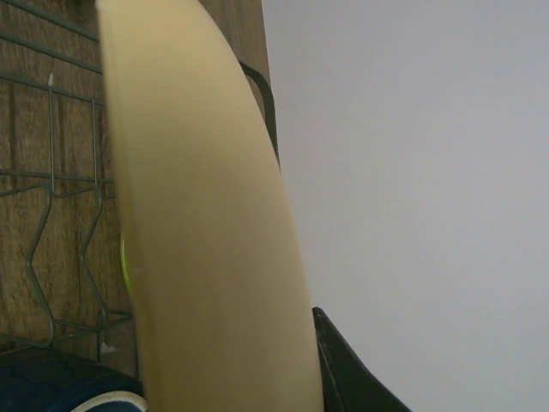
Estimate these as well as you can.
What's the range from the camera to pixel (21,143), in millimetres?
Roughly 226 mm from the viewpoint.
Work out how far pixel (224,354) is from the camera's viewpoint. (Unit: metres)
About 0.060 m.
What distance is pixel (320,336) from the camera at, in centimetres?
Looks like 7.5 cm.
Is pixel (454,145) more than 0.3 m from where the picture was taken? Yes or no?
yes
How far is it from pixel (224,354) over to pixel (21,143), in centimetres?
Roughly 24.3 cm in a straight line.
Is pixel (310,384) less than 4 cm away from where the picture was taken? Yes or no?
no
